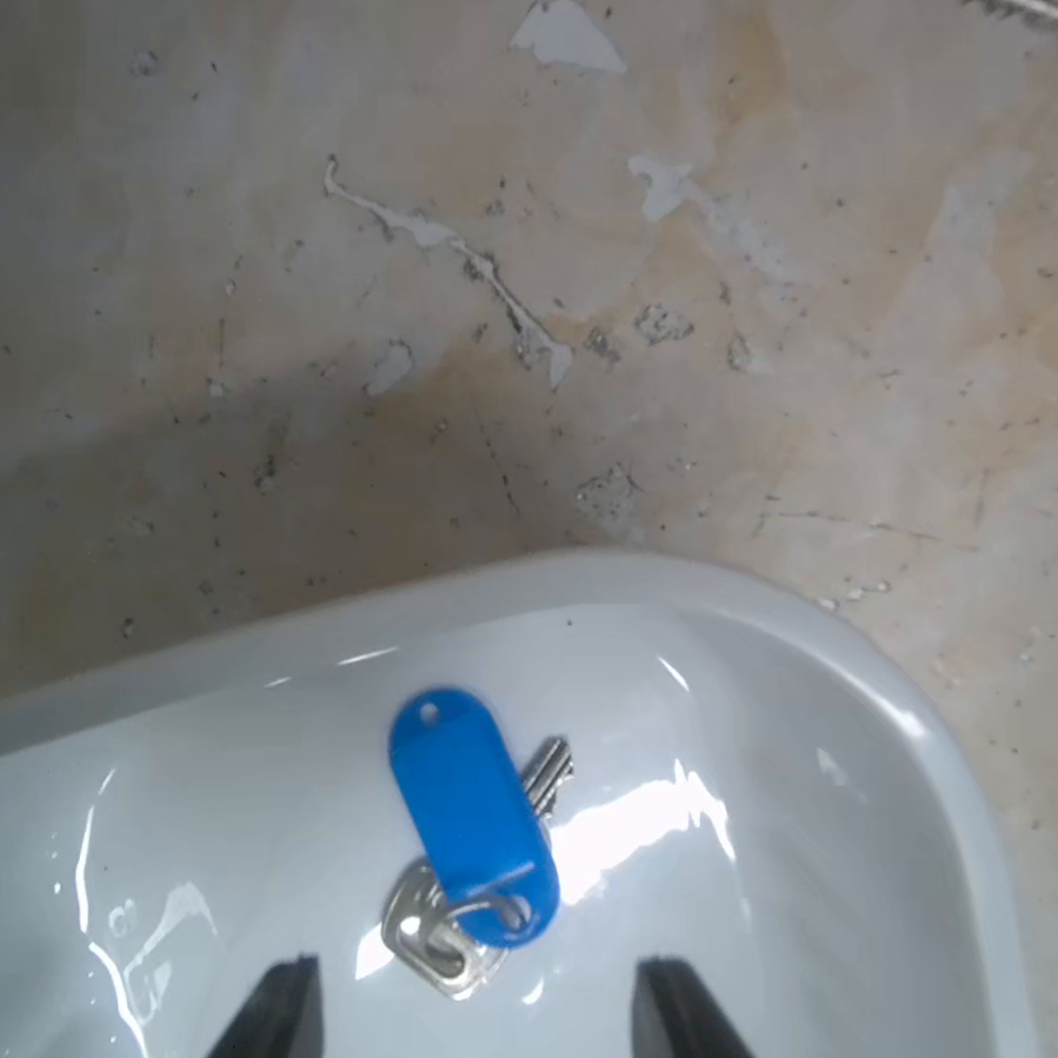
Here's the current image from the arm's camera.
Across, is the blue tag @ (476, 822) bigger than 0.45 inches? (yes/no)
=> yes
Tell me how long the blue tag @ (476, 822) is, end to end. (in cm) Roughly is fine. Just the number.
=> 5
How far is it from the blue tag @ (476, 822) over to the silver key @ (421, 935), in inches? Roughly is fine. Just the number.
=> 1
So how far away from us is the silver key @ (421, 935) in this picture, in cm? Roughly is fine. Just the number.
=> 16
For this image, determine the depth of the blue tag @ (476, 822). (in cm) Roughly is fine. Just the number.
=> 15
